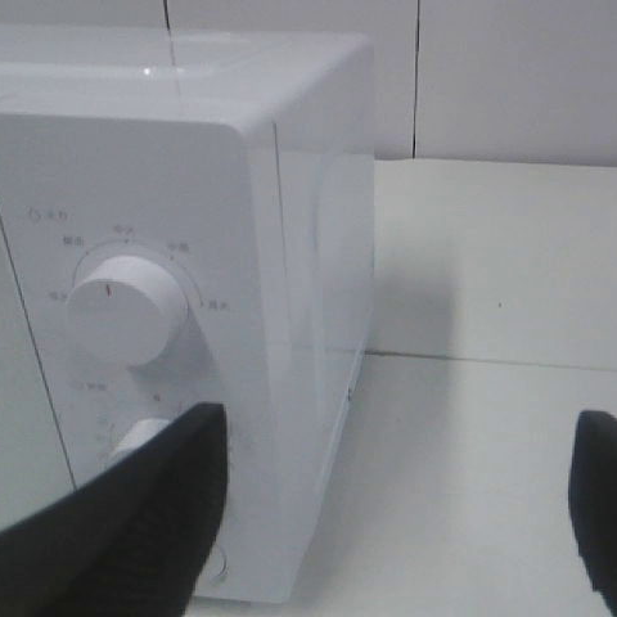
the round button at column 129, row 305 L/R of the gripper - left
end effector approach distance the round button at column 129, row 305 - 10 centimeters
